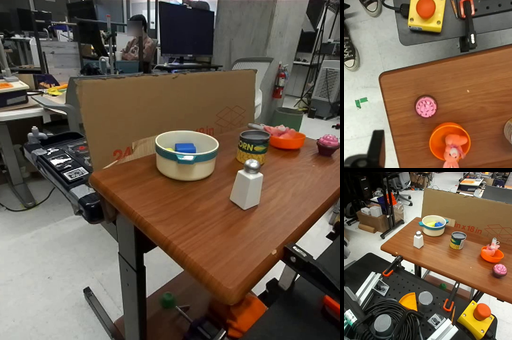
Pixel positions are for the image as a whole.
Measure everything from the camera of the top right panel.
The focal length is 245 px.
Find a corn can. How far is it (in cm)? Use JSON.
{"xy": [511, 128], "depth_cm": 51.5}
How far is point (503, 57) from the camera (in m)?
0.519
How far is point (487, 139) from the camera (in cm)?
56.1
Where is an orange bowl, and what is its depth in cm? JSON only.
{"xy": [438, 142], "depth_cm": 56.9}
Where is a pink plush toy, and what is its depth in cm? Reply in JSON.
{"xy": [451, 153], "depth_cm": 52.8}
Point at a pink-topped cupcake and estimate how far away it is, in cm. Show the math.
Location: (426, 106)
Edges: (423, 95), (428, 117)
Apparent size = √((428 − 423)² + (117 − 95)²) = 23 px
Physical size ≈ 4.7 cm
Distance = focal length × physical size / apparent size = 245 × 4.7 / 23 = 50.1 cm
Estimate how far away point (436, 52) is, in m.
1.262
